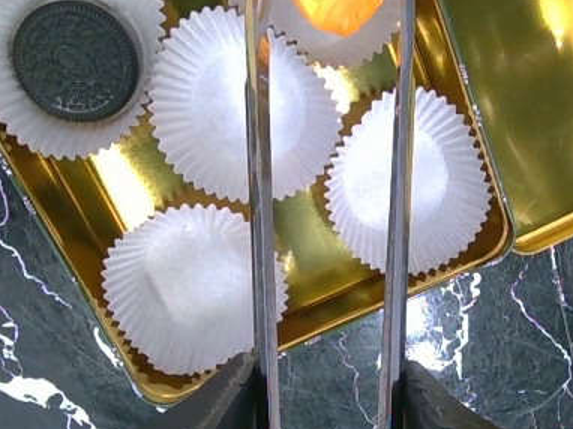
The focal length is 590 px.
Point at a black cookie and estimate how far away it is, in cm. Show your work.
Position in the image: (74, 57)
Opposite edges: (12, 60), (137, 60)
Apparent span = 137 - 12 = 125 px
Real span ≈ 4.9 cm
Depth = focal length · real span / apparent span = 590 · 4.9 / 125 = 23.1 cm
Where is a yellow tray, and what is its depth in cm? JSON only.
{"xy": [90, 200], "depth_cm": 25.2}
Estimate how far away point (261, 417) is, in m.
0.137
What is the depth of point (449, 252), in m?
0.256
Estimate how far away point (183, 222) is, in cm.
23.4
